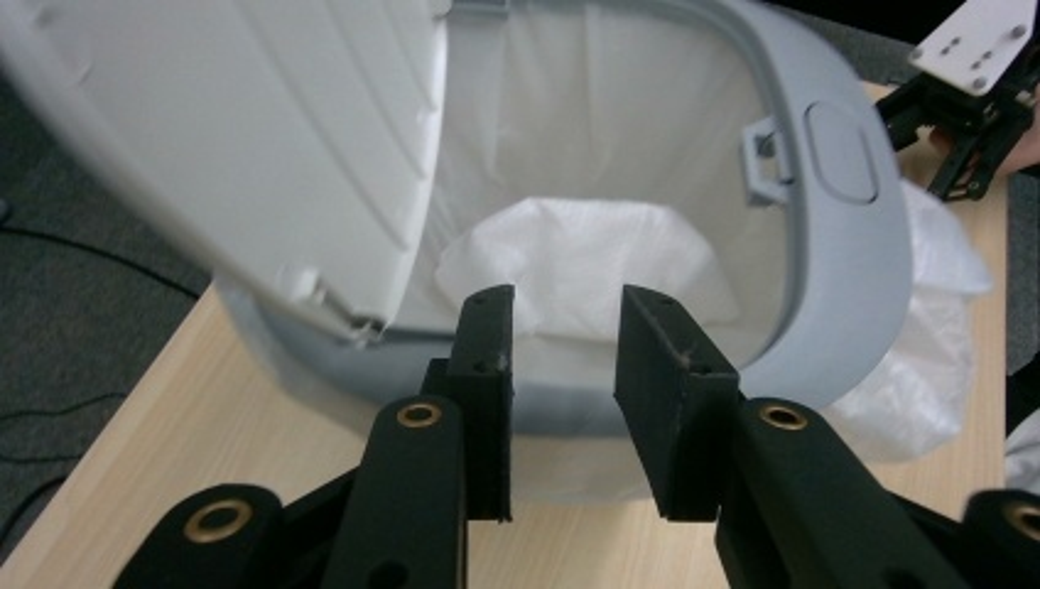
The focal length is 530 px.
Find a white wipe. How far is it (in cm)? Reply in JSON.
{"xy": [567, 249], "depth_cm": 22.6}
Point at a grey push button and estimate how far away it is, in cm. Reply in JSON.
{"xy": [842, 163], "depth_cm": 17.0}
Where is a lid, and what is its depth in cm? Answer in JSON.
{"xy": [246, 111], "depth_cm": 10.4}
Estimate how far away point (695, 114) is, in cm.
23.5
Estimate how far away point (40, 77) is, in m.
0.062
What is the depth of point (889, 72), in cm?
141.5
